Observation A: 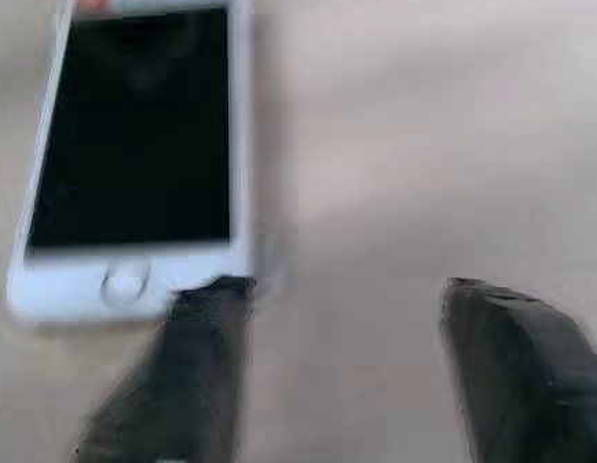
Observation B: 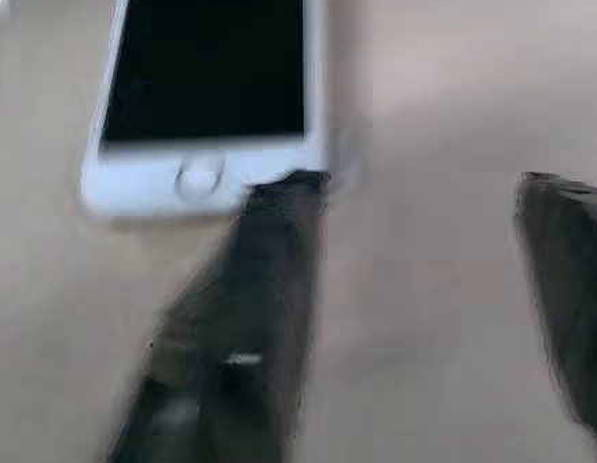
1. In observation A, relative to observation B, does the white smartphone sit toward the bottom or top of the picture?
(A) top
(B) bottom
B
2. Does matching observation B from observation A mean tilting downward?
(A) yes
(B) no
A
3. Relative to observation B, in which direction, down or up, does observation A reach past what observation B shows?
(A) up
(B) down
A
